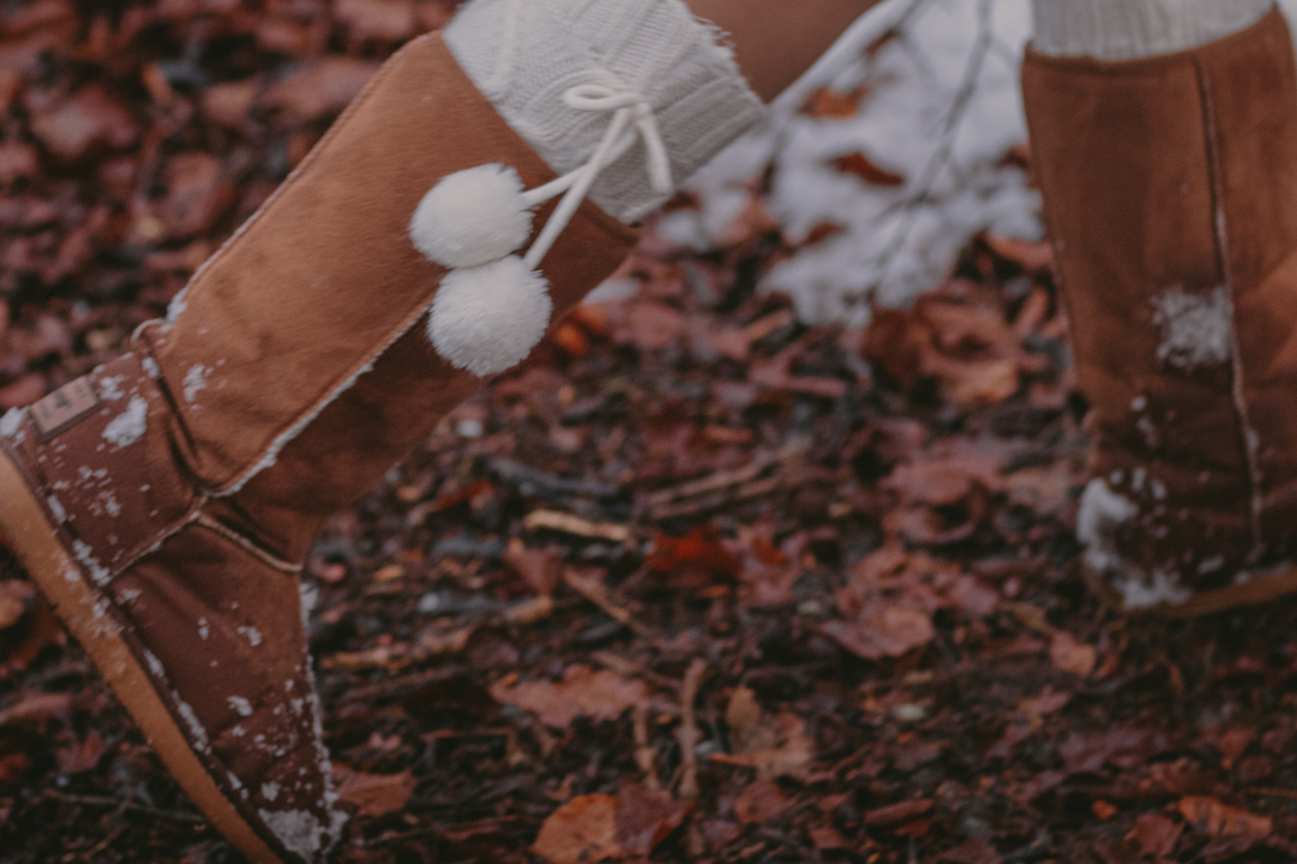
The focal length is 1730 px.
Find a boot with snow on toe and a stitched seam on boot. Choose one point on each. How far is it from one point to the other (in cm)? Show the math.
Boot with snow on toe: at (344, 362), depth ≈ 77.7 cm
Stitched seam on boot: at (1232, 305), depth ≈ 97.3 cm
Gap across the image ≈ 46.5 cm
Depth gap = 97.3 − 77.7 = 19.6 cm
Total distance = √(gap across the image² + depth gap²) = √(46.5² + 19.6²) = 50.5 cm
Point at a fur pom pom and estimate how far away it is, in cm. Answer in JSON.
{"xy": [489, 316], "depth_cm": 76.7}
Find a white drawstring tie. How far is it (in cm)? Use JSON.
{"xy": [503, 219], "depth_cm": 76.3}
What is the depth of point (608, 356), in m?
1.32
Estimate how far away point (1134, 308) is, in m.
0.98
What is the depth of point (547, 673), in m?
1.03
